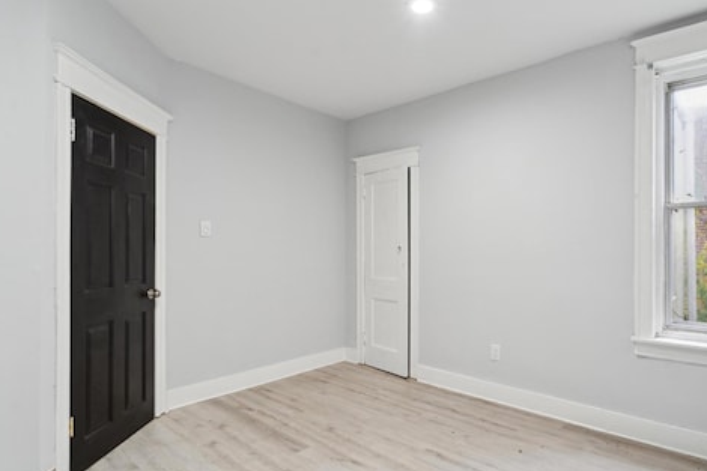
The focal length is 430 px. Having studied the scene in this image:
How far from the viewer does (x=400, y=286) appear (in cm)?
416

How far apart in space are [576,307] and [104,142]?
127 inches

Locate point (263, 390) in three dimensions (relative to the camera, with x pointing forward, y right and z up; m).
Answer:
(3.78, -0.76, -1.35)

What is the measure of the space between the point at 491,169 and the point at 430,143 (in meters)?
0.71

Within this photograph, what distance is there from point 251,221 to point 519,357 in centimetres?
256

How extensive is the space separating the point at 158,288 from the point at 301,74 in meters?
2.00

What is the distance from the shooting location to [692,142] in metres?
2.48

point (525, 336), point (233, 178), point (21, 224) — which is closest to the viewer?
point (21, 224)

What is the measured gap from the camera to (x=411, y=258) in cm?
406

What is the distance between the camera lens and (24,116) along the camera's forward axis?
7.20 feet

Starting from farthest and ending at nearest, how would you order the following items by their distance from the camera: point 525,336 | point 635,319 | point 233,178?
point 233,178 > point 525,336 > point 635,319

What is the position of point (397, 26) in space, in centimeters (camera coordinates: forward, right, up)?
(275, 30, 134)

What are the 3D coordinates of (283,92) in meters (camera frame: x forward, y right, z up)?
(4.05, -0.61, 1.31)

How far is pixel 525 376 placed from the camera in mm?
3131

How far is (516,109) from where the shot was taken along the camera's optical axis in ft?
10.7

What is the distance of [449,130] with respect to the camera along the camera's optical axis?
376cm

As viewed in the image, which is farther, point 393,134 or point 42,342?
point 393,134

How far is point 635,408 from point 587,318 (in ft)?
2.08

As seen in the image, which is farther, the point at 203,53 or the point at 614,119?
the point at 203,53

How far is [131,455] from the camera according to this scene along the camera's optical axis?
2.68m

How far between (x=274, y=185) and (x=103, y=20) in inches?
70.9

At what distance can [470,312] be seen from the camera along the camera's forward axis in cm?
354

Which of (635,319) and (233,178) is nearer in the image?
(635,319)
